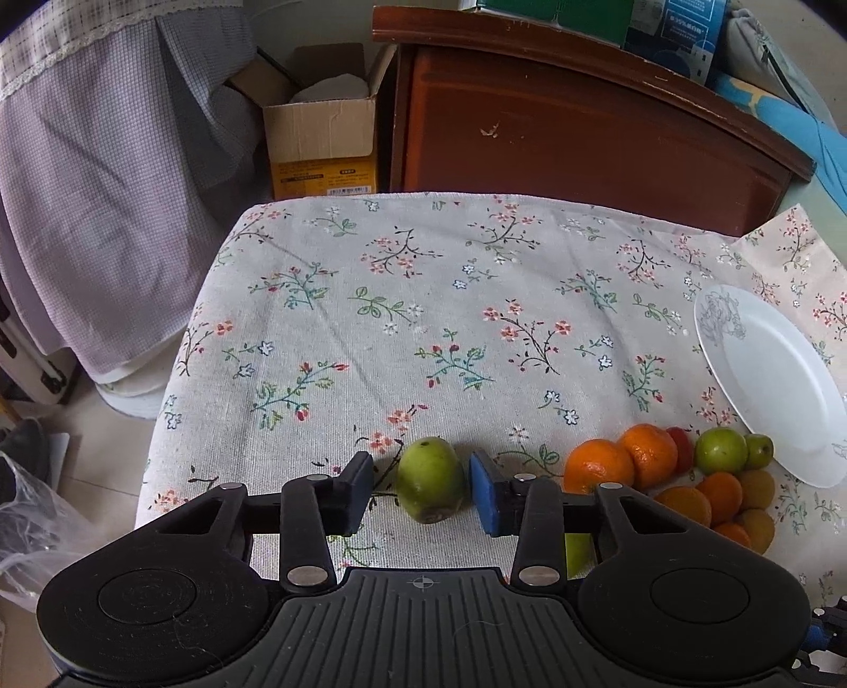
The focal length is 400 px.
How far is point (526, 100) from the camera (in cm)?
25.0
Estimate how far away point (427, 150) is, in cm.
28.5
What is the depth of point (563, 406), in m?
0.20
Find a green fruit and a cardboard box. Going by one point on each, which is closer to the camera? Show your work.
Green fruit: at (430, 476), depth ≈ 14.7 cm
Cardboard box: at (322, 146), depth ≈ 37.8 cm
Comparison: 14.7 < 37.8
Answer: green fruit
